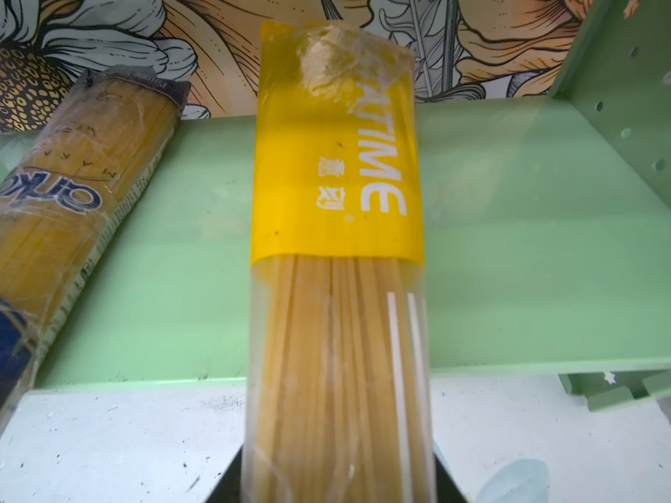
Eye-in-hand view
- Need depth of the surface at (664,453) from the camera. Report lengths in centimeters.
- The depth is 19.1 cm.
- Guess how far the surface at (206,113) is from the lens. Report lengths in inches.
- About 11.5 in from the camera.
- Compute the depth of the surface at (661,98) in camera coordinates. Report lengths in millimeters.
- 160 mm.
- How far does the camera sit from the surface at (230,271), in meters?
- 0.146 m or so.
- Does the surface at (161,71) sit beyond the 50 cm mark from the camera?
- no
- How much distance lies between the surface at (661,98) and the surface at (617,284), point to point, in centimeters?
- Roughly 10.9 cm.
